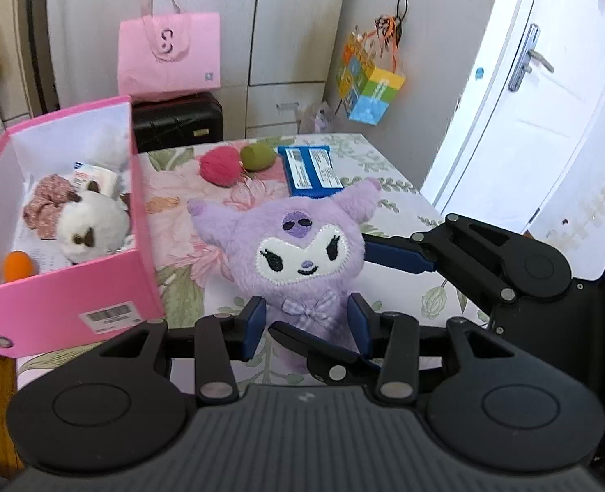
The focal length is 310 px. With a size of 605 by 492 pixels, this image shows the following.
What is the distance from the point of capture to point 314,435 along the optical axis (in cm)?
4.9

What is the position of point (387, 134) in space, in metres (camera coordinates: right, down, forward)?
(0.267, -0.349, 0.898)

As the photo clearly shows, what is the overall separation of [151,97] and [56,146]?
535mm

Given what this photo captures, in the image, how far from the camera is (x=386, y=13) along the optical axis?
0.741 metres

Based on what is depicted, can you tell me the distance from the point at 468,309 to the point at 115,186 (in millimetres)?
459

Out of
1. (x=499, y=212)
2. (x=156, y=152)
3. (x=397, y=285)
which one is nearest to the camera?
(x=397, y=285)

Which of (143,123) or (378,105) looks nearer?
(143,123)

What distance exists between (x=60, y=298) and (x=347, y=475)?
0.219m

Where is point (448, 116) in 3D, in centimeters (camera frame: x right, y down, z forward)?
(37.3, -32.5, 66.8)

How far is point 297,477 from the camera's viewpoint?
0.040 metres

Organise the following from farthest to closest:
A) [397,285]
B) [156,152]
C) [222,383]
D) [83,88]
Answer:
1. [83,88]
2. [156,152]
3. [397,285]
4. [222,383]

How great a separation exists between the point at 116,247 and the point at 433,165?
77.5 centimetres

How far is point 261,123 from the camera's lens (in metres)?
1.160

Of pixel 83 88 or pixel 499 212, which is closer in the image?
pixel 83 88

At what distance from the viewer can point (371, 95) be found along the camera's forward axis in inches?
30.98

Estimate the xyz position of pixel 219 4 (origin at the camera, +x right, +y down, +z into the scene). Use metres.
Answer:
(-0.267, -0.758, 0.721)

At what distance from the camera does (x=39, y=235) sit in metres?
0.270

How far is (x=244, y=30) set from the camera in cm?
83.1

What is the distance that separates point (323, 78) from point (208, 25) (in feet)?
1.847

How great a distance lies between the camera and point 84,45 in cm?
60.0

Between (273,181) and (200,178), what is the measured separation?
0.338 feet

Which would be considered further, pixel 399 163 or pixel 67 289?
pixel 399 163

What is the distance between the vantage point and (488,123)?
696 millimetres
